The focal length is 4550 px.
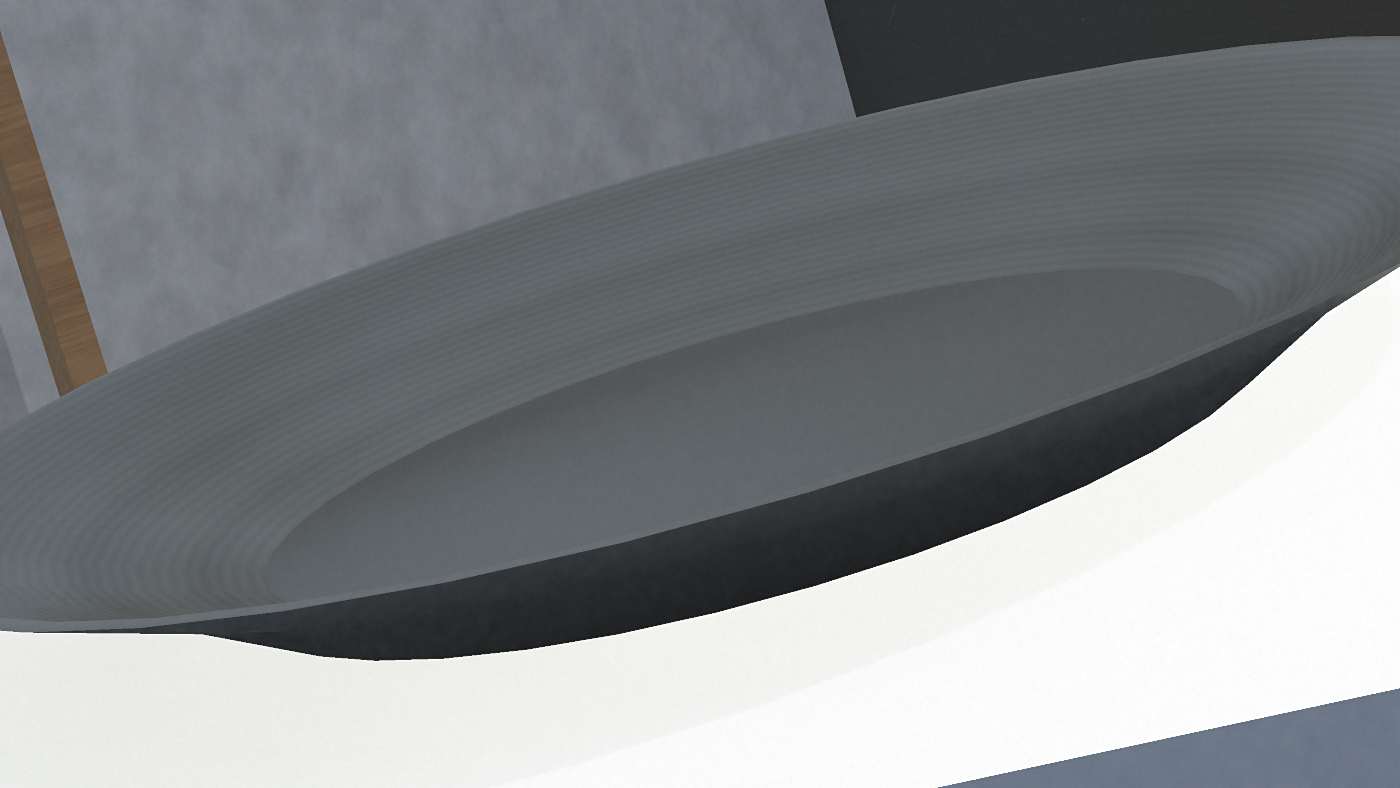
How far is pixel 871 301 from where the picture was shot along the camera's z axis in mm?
632

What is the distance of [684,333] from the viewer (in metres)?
0.640

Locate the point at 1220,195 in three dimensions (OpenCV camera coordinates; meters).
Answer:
(0.070, -0.027, 0.609)

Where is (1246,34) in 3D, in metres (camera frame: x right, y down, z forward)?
(0.553, -0.364, 4.608)

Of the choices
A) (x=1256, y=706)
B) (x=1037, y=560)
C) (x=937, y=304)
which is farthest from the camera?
(x=937, y=304)

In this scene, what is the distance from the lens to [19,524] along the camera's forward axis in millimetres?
585

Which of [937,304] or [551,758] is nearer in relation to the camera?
[551,758]

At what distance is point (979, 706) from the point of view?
450 millimetres

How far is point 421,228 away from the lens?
4440mm

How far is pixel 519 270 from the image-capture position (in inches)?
26.05

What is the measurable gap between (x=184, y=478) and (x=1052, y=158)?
13.1cm

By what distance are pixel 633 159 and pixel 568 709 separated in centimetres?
419.9

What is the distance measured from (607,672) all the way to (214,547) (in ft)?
0.326

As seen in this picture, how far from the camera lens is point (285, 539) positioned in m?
0.589

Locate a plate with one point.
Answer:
[718, 368]

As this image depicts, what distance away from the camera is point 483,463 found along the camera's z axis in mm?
600

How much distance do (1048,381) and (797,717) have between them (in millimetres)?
105

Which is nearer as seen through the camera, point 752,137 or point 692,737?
point 692,737
